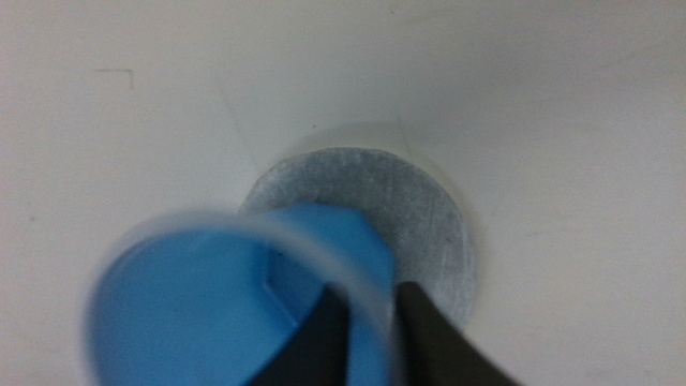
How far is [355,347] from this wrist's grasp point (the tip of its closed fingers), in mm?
41

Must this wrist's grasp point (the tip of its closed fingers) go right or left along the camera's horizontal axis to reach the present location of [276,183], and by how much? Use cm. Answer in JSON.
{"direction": "left", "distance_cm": 2.8}

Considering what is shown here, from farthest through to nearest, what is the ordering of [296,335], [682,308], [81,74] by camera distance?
[81,74]
[682,308]
[296,335]

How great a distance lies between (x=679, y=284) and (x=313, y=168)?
123 millimetres

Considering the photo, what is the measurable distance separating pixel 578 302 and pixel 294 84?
0.119 m

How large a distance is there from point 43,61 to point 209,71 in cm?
6.7

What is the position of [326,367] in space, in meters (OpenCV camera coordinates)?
(-0.002, 0.028, 0.080)

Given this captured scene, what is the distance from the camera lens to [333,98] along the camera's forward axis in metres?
0.166

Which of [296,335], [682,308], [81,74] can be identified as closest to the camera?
[296,335]

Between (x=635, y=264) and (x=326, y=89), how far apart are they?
0.377 ft

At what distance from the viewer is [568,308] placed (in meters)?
0.159

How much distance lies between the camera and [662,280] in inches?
6.06

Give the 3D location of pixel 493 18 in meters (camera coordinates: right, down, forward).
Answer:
(0.050, -0.056, 0.155)

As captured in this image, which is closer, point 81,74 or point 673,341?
point 673,341

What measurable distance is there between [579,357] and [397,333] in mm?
89

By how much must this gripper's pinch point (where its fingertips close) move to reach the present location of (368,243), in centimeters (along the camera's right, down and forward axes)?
(0.4, -1.6, 4.5)

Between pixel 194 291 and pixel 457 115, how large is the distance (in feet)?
0.352

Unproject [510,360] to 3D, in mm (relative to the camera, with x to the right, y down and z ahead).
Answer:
(59, 56, 164)

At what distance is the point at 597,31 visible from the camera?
15.0 centimetres

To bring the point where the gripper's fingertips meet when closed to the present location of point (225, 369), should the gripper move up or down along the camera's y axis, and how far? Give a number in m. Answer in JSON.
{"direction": "down", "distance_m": 0.027}

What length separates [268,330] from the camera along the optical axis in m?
0.170

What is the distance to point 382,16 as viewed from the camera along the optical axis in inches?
6.33

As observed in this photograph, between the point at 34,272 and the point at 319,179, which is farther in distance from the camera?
the point at 34,272

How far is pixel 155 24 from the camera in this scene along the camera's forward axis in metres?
0.174

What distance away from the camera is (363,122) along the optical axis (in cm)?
16.5

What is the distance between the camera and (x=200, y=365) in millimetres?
164

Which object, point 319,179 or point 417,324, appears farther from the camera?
point 319,179
